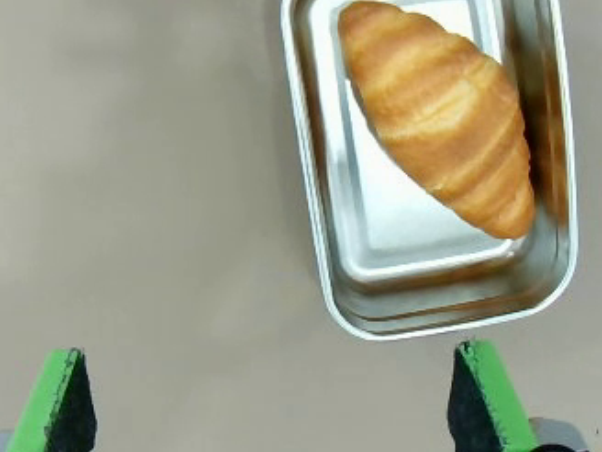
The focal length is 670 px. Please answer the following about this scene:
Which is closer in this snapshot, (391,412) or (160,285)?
(160,285)

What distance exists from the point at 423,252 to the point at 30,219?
22.3cm

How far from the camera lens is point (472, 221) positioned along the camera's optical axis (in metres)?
0.335

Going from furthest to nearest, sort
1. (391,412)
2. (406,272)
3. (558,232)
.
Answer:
(391,412)
(406,272)
(558,232)

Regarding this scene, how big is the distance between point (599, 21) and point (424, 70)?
12.3cm

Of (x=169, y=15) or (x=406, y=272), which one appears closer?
(x=169, y=15)

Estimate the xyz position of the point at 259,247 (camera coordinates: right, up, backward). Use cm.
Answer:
(-2.3, -1.2, -36.6)

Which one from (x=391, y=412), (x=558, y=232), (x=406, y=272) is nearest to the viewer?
(x=558, y=232)

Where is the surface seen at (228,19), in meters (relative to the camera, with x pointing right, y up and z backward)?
(-0.037, 0.106, -0.330)

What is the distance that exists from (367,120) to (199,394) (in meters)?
0.193

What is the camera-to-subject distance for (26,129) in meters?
0.344

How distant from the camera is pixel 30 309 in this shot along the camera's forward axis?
1.229ft

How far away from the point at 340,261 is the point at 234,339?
0.078 metres

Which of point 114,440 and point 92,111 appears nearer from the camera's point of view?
point 92,111

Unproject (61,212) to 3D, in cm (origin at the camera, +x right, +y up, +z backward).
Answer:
(-13.4, 0.7, -35.8)

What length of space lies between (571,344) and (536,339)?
0.084 feet

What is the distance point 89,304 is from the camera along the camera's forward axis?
14.71 inches

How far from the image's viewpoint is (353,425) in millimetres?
400

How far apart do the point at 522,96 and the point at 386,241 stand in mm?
107

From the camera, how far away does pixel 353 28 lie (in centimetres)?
30.5

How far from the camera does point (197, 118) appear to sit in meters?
0.344

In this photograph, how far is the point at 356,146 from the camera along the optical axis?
13.71 inches

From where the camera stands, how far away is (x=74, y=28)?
329 millimetres
